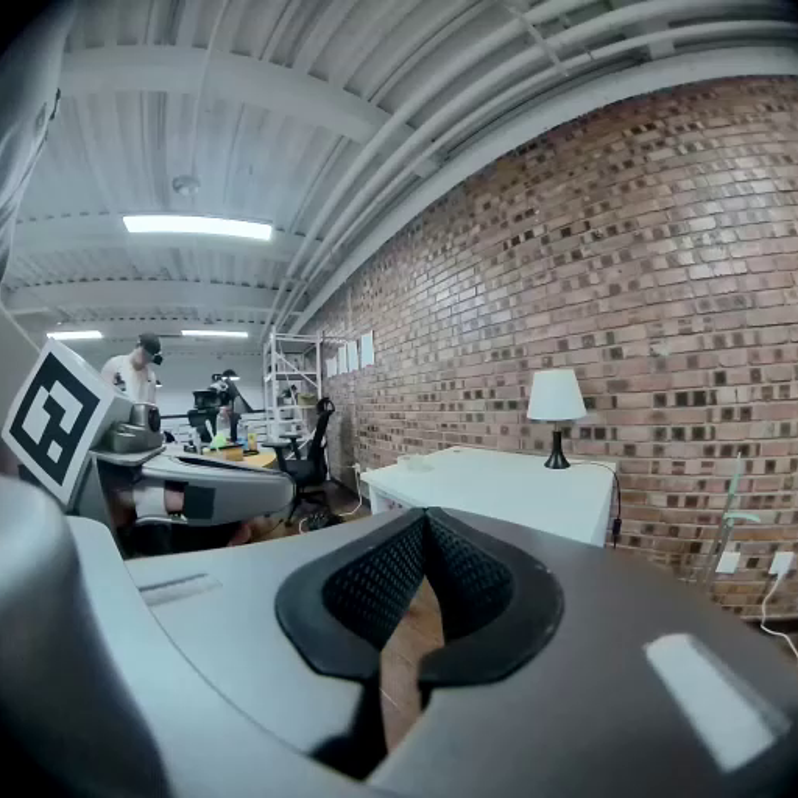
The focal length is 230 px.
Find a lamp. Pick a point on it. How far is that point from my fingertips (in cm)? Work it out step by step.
Where the fingertips would meet: pixel (411, 503), depth ≈ 10.7 cm
Lamp: pixel (555, 395), depth ≈ 72.3 cm
Ahead = object depth - fingertip depth = 72.3 - 10.7 = 61.6 cm
Right of the fingertips ≈ 43.8 cm
Down from the fingertips ≈ -4.6 cm
Straight-line distance = √(ahead² + right² + down²) = √(61.6² + 43.8² + (-4.6)²) = 75.7 cm
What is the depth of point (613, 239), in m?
0.661
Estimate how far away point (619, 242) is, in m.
0.646
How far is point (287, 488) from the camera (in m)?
0.145
